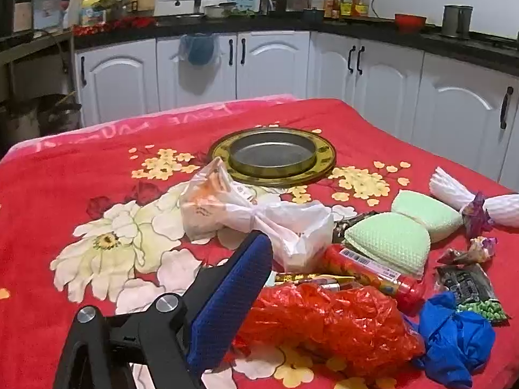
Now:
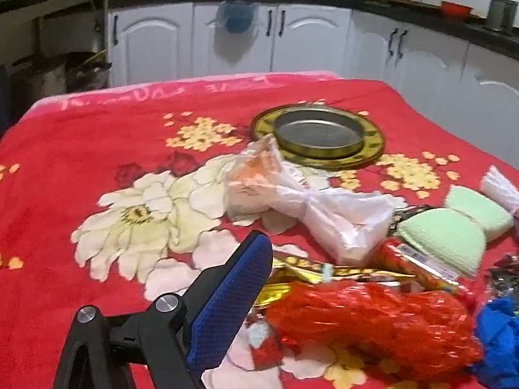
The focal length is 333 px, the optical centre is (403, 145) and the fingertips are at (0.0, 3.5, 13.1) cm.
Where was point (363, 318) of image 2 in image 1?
[297, 315]
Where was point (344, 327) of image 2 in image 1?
[283, 326]
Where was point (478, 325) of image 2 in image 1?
[421, 320]
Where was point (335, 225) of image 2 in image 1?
[279, 235]
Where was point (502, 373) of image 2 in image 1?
[447, 366]
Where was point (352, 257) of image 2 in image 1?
[295, 264]
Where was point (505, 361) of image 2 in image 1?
[449, 354]
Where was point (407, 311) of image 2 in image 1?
[337, 307]
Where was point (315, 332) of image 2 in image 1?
[258, 331]
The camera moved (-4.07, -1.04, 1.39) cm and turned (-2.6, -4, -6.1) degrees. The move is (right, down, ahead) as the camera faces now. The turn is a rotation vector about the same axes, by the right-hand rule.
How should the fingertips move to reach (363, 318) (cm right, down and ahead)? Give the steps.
In image 1: (297, 315)
Lens distortion: too large to triangulate
Depth ~ 17.6 cm
Right of the camera ~ -2.4 cm
Down from the camera ~ 10.2 cm
Offset = (right, down, depth) - fingertips = (-2.4, 10.2, 17.6) - (0.0, 3.5, 13.1) = (-2.4, 6.7, 4.5) cm
Between the fingers? no
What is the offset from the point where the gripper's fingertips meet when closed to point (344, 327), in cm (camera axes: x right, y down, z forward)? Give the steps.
In image 1: (283, 326)
Lens distortion: too large to triangulate
Depth ~ 17.7 cm
Right of the camera ~ -3.6 cm
Down from the camera ~ 11.0 cm
Offset = (right, down, depth) - fingertips = (-3.6, 11.0, 17.7) - (0.0, 3.5, 13.1) = (-3.6, 7.5, 4.6) cm
Between the fingers? no
